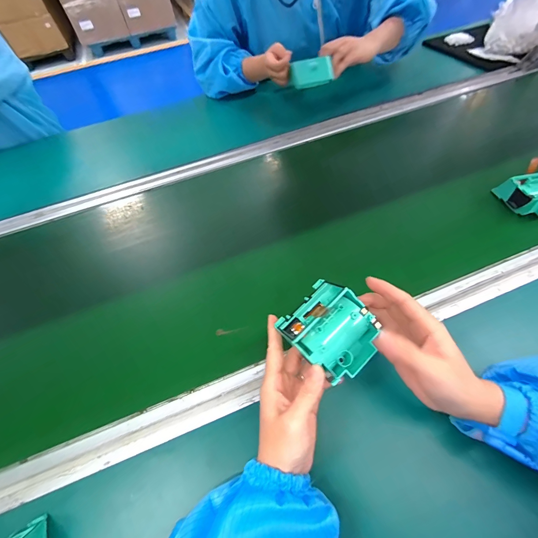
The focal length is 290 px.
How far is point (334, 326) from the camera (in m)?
0.260
